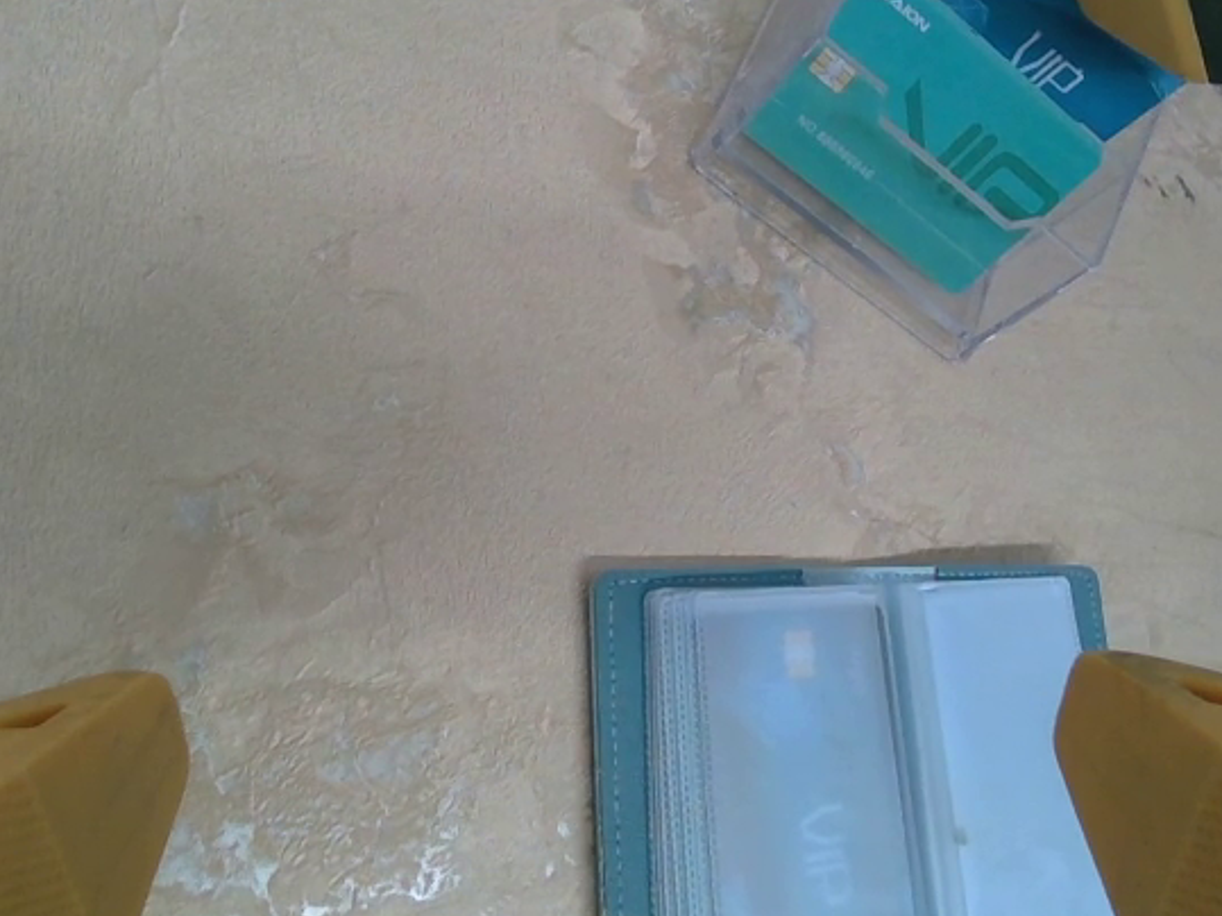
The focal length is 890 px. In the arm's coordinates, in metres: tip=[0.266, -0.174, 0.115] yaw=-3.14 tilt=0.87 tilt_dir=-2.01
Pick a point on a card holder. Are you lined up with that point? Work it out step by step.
Card holder: at (862, 747)
Where the gripper would land if lowered vertically: (387, 680)
Gap right in the picture ≈ 0.110 m
Gap up in the picture ≈ -0.015 m
Picture right, in the arm's axes = (cos(yaw), sin(yaw)) = (cos(-3.14), sin(-3.14)) = (-1.000, -0.002)
Picture up, in the arm's axes = (-sin(yaw), cos(yaw)) = (0.002, -1.000)
Move = gap right × picture right + gap up × picture up = 0.110 × (-1.000, -0.002) + (-0.015) × (0.002, -1.000) = (-0.110, 0.015) m
New position = tip + move = (0.266, -0.174) + (-0.110, 0.015) = (0.156, -0.159) m
Distance to move = √((-0.110)² + 0.015²) = 0.111 m
Lined up (within 0.02 m)? 0.111 ≥ 0.02, so no
